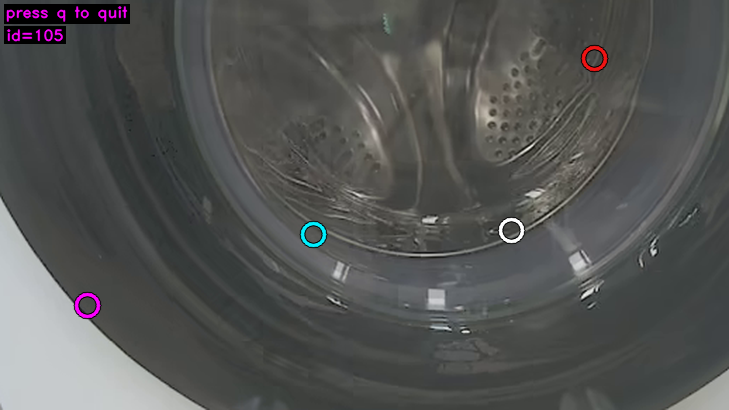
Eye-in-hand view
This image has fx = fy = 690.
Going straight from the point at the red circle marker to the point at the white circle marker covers 119 mm.
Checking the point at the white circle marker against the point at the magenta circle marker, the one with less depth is the point at the magenta circle marker.
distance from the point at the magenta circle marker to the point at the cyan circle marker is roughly 132 mm
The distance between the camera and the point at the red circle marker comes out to 425 mm.
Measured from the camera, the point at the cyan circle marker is 441 mm away.
